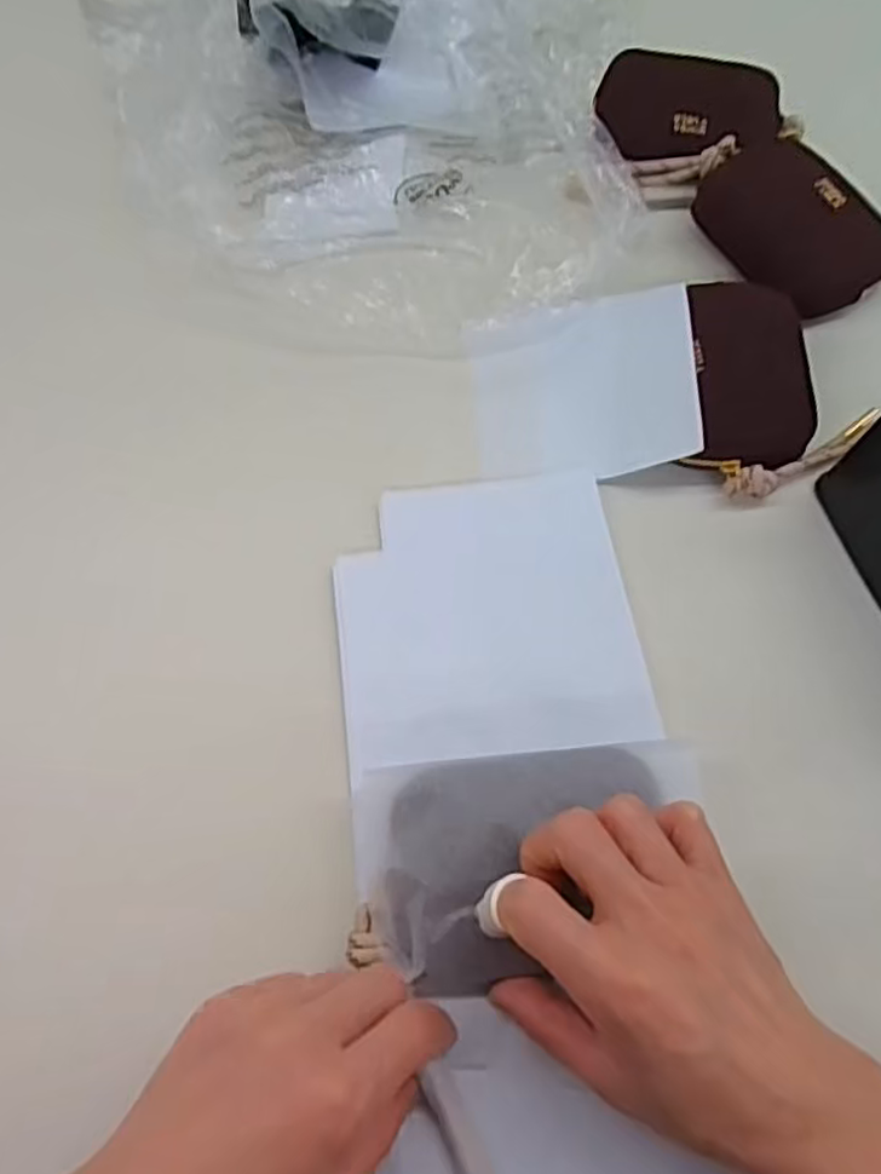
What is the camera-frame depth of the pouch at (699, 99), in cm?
50.0
